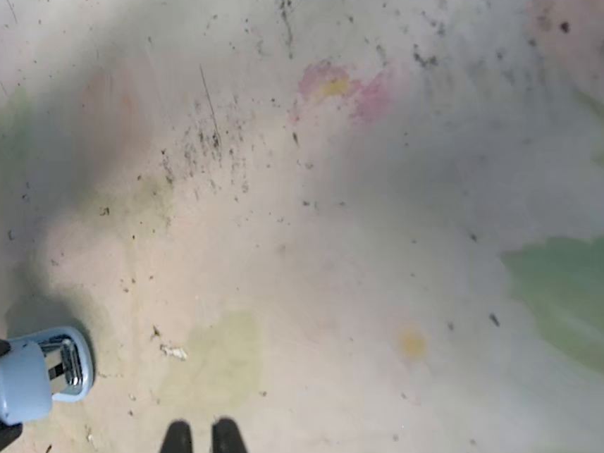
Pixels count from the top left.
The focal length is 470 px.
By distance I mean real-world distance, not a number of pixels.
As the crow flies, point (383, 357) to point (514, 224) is 5 centimeters.
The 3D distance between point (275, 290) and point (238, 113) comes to 6 centimeters.
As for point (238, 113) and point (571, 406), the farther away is point (238, 113).
